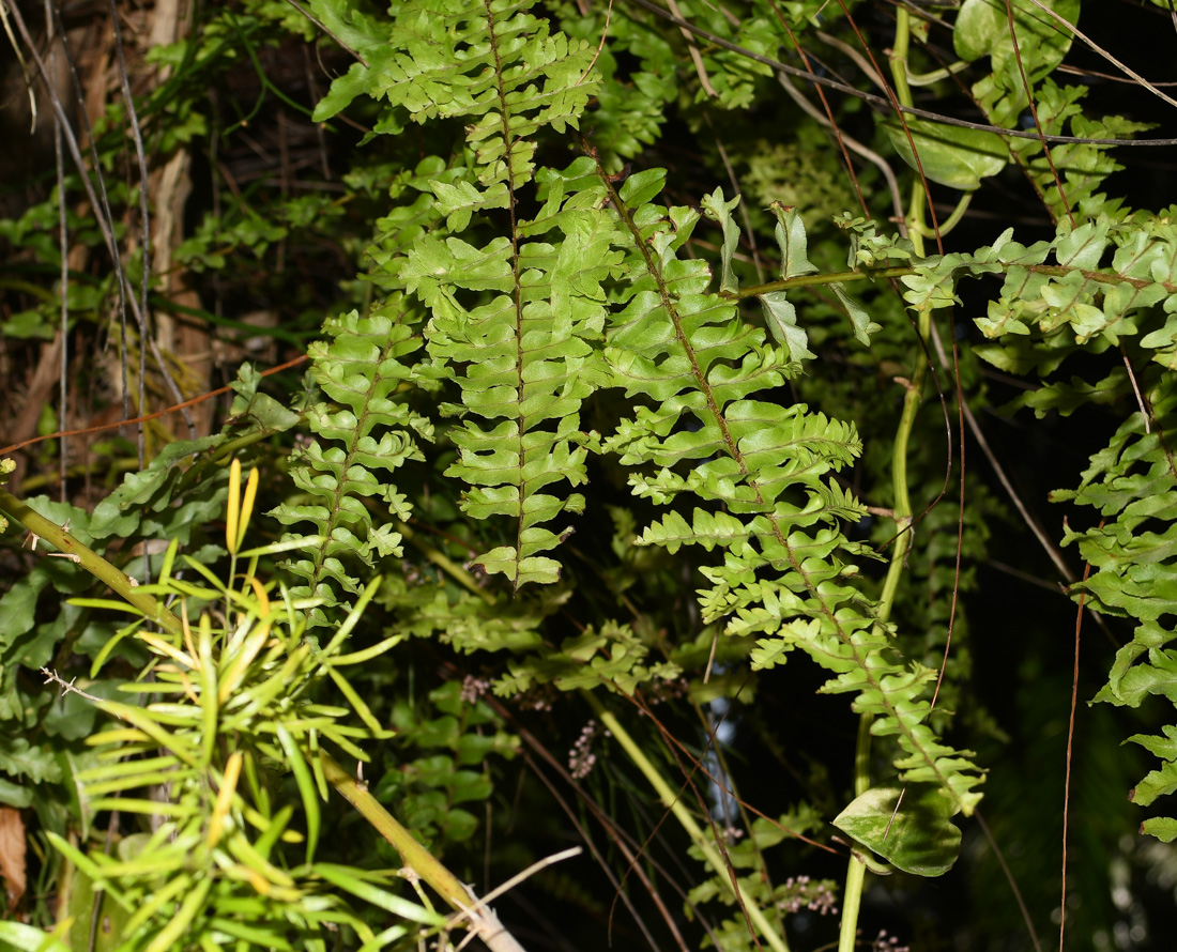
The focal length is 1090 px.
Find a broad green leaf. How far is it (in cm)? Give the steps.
Pixel: (905, 827)
Edge pixels: (846, 808), (960, 847)
Apparent span = √((960 - 846)² + (847 - 808)²) = 120 px
Physical span ≈ 6.5 cm
Depth = focal length · physical span / apparent span = 1090 · 6.5 / 120 = 59.0 cm
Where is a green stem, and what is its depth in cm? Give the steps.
Pixel: (815, 281)
Edge pixels: (719, 293), (915, 270)
Apparent span = √((915 - 719)² + (293 - 270)²) = 197 px
Physical span ≈ 10.3 cm
Depth = focal length · physical span / apparent span = 1090 · 10.3 / 197 = 57.0 cm
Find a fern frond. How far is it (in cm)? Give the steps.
Pixel: (754, 480)
Edge pixels: (599, 169), (962, 810)
Apparent span = √((962 - 599)² + (810 - 169)²) = 737 px
Physical span ≈ 39.3 cm
Depth = focal length · physical span / apparent span = 1090 · 39.3 / 737 = 58.1 cm
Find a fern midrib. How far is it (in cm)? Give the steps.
Pixel: (760, 495)
Edge pixels: (595, 156), (962, 807)
Apparent span = √((962 - 595)² + (807 - 156)²) = 747 px
Physical span ≈ 38.8 cm
Depth = focal length · physical span / apparent span = 1090 · 38.8 / 747 = 56.6 cm
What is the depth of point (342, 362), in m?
0.645
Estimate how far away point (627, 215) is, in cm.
61.2
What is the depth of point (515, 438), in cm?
60.0
